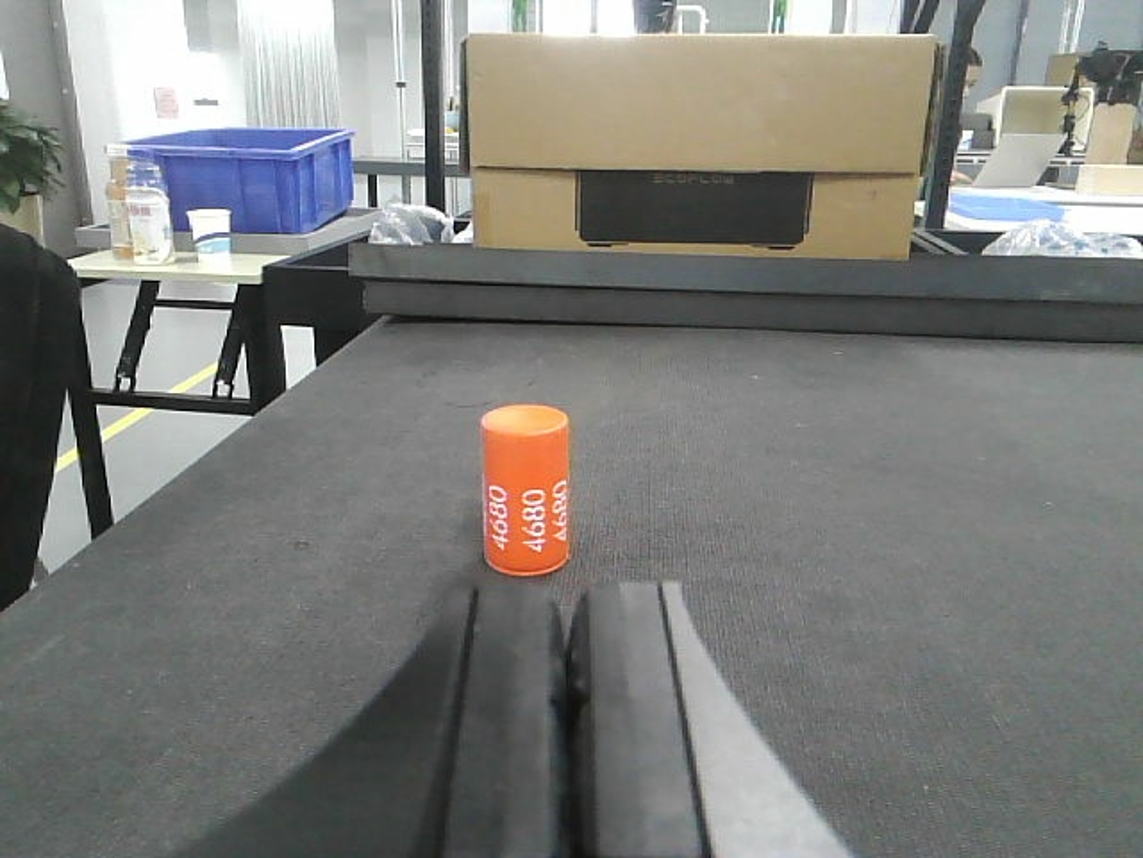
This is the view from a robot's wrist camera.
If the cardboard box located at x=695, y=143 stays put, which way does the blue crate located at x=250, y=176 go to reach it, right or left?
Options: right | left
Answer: right
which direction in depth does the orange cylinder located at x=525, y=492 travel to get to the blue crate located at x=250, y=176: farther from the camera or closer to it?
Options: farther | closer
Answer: farther
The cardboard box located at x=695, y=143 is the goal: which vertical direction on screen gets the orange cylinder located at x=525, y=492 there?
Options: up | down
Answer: up
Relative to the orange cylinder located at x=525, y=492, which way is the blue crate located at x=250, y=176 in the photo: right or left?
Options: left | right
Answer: left
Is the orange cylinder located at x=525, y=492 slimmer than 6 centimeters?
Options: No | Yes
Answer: Yes
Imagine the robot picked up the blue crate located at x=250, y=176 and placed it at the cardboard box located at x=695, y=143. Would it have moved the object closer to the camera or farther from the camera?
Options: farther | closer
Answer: closer
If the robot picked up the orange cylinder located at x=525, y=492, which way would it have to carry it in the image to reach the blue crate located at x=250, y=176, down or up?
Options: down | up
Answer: up
